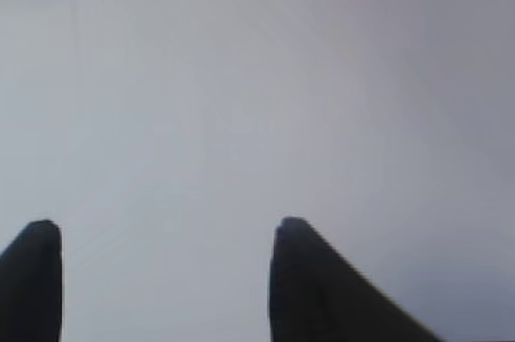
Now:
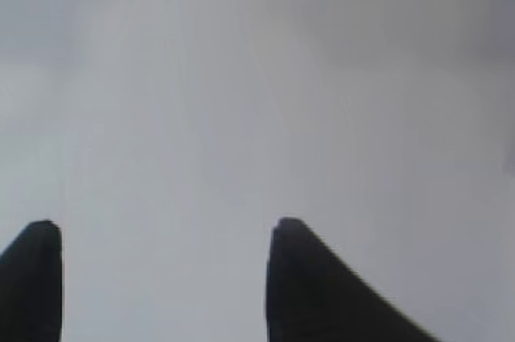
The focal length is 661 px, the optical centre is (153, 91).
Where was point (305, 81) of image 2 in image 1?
out of view
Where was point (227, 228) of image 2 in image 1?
[250, 33]
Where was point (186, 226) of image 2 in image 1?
[206, 32]
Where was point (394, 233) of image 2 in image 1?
[430, 39]
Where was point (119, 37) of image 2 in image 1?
out of view
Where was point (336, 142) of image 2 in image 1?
out of view
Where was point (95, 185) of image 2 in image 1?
out of view
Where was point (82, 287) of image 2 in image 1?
[97, 94]
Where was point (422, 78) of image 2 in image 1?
out of view
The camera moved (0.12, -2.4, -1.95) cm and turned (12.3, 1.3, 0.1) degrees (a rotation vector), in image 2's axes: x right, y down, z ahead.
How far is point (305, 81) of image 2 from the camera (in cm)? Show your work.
Same point in image 1: out of view, so can't triangulate
Estimated depth ≈ 27.2 cm
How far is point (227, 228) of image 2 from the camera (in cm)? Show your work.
Same point in image 1: (250, 33)
Lens distortion: small
With the camera's turn undone = (250, 33) rotated by (-12.3, -1.3, -0.1) degrees = (235, 175)
Disparity in y = 175 - 228 = -53 px
Pixels from centre = 175 - 91 = 84 px
Depth = (focal length * move down - pixels from centre * move ahead) / disparity = (661 * (-2.4) - 84 * (-1.95)) / (-53) = (-1586.4 - (-163.8)) / (-53) = -1422.6 / (-53) = 26.8 cm
